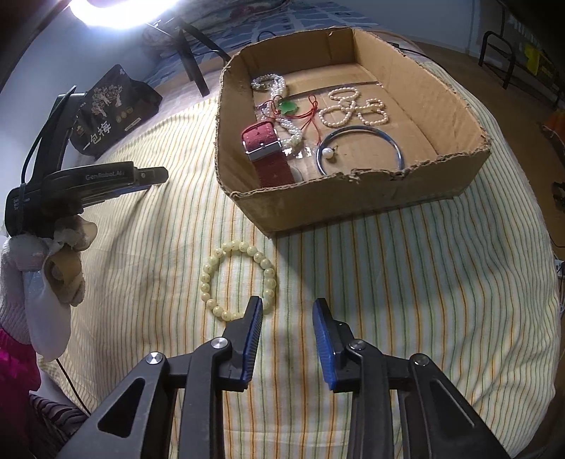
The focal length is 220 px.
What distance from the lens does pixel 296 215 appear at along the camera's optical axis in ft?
0.403

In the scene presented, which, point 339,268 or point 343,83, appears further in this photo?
point 343,83

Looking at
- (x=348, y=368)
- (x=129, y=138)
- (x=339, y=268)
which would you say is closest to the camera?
(x=348, y=368)

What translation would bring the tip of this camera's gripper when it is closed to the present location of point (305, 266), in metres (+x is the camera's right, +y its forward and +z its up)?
(0.014, 0.019, 0.022)

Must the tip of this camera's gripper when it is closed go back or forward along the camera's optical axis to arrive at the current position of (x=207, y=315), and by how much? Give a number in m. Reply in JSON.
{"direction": "forward", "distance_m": 0.024}

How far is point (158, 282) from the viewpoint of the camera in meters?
0.176

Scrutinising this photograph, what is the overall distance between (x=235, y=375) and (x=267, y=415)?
93mm

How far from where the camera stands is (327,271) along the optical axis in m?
0.143

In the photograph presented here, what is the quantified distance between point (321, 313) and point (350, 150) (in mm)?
132

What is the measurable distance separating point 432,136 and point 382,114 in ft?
0.183

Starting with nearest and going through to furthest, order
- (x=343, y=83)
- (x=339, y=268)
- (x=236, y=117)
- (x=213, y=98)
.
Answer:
1. (x=339, y=268)
2. (x=236, y=117)
3. (x=343, y=83)
4. (x=213, y=98)

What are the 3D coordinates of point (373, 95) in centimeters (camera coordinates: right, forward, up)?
(9.9, 18.3, 16.4)

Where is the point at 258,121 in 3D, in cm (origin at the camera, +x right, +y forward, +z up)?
(-2.8, 20.9, 13.3)

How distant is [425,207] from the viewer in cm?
13.7

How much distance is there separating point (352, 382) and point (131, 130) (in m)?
0.525

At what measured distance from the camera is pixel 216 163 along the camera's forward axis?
112 mm

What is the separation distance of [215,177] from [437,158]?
0.184 metres

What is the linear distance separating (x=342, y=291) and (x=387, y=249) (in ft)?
0.137

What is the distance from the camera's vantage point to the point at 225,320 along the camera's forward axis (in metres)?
0.146

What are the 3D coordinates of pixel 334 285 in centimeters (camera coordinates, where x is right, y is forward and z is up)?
(3.3, 13.8, -2.7)

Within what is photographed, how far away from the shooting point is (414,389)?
52 mm

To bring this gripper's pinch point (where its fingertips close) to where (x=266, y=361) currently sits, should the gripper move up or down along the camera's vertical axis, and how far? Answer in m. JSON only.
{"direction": "down", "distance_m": 0.042}

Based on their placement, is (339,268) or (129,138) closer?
(339,268)

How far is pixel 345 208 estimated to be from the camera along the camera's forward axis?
12.4 cm

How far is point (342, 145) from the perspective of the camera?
16.5 cm

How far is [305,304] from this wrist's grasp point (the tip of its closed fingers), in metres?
0.017

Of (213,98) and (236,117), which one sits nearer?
(236,117)
